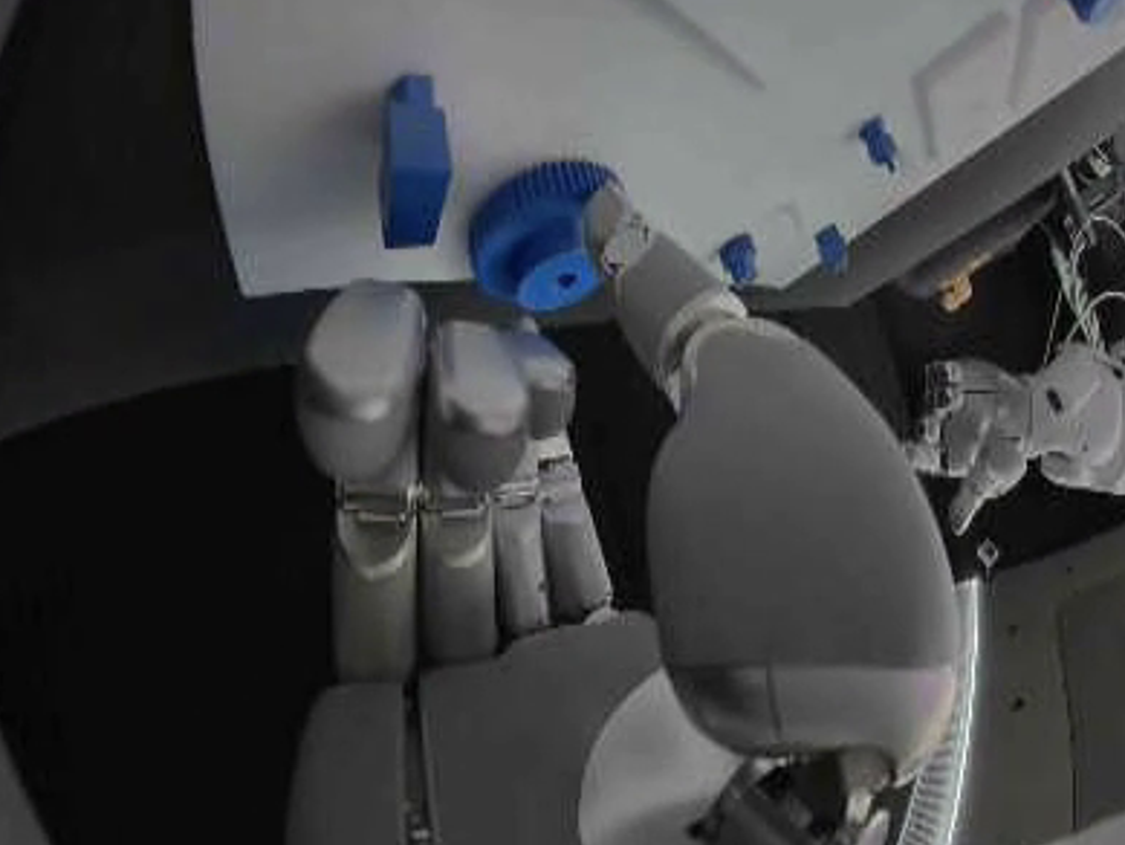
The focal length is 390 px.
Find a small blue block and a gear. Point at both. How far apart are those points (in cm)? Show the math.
Small blue block: pixel (415, 160), depth ≈ 6.3 cm
Gear: pixel (545, 238), depth ≈ 12.2 cm
Offset across the image ≈ 1.6 cm
Depth offset = 12.2 - 6.3 = 5.9 cm
Straight-line distance = √(offset across the image² + depth offset²) = √(1.6² + 5.9²) = 6.1 cm
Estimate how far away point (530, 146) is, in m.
0.105
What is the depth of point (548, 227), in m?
0.122
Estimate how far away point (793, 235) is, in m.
0.244
